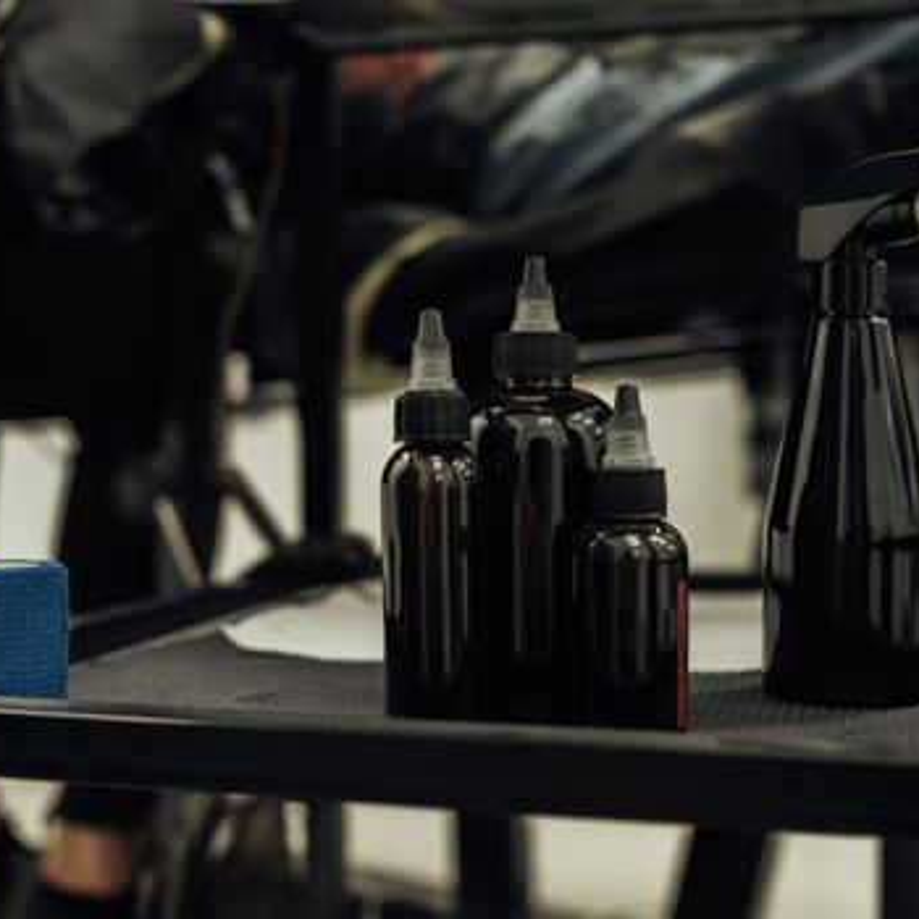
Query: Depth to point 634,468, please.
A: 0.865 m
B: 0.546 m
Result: A
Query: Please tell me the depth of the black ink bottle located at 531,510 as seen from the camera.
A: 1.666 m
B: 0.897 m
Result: B
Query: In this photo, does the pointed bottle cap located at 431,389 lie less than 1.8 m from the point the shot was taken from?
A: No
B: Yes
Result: B
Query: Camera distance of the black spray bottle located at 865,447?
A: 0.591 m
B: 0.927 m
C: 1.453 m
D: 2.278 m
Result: B
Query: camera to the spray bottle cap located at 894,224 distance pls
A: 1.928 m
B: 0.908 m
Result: B
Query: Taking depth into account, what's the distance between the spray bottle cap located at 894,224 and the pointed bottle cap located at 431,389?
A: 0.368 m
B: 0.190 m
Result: B
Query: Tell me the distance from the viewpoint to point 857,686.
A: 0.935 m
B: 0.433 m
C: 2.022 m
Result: A
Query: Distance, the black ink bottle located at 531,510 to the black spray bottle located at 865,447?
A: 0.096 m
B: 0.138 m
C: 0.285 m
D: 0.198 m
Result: B
